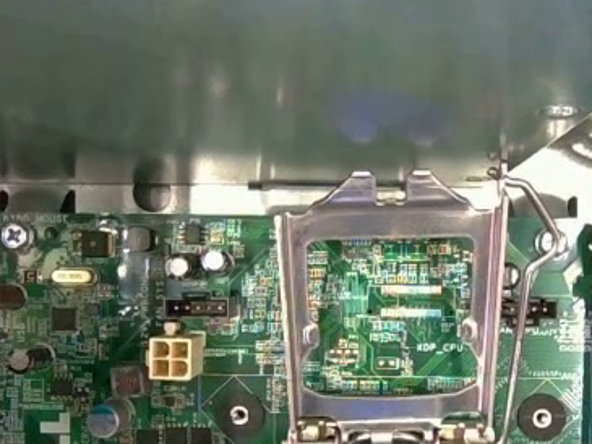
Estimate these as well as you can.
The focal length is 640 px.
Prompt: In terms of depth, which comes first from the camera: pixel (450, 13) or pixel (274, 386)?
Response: pixel (450, 13)

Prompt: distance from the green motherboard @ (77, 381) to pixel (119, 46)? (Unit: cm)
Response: 11.3 centimeters

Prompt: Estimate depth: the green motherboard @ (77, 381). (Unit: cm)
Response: 16.2 centimeters

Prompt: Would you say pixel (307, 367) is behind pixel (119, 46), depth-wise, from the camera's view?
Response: yes

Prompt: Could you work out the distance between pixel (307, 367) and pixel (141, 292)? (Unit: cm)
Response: 4.5 centimeters

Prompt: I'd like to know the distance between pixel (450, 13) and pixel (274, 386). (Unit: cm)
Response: 11.6 centimeters

